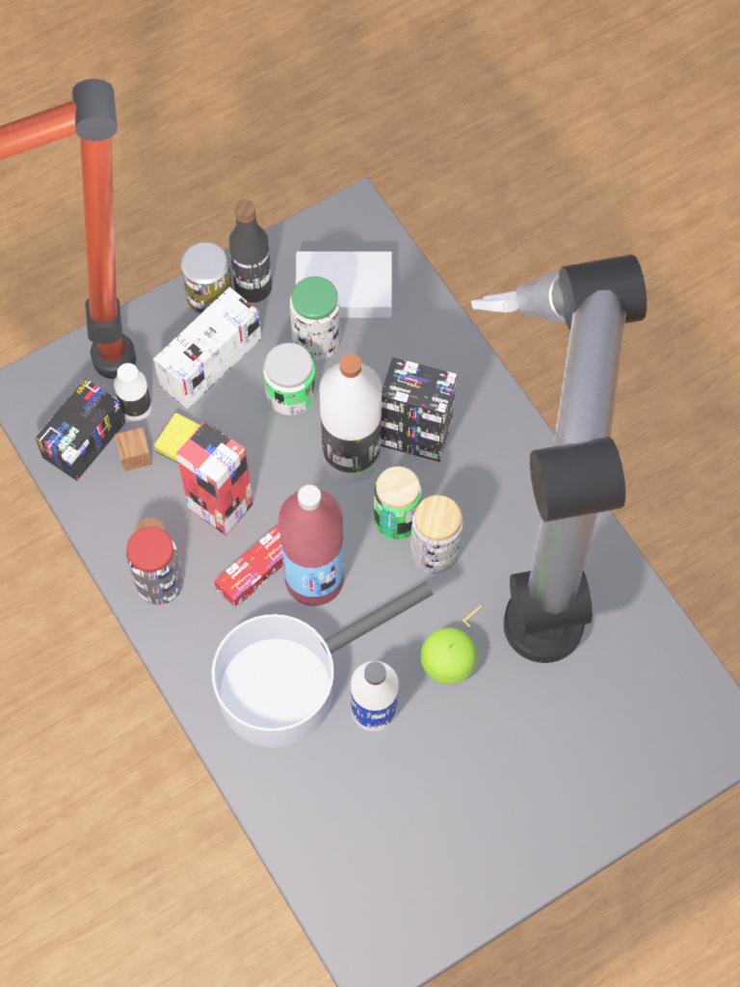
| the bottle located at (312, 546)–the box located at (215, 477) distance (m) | 0.18 |
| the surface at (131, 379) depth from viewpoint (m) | 2.70 |
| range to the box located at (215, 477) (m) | 2.54 |
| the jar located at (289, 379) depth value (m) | 2.72 |
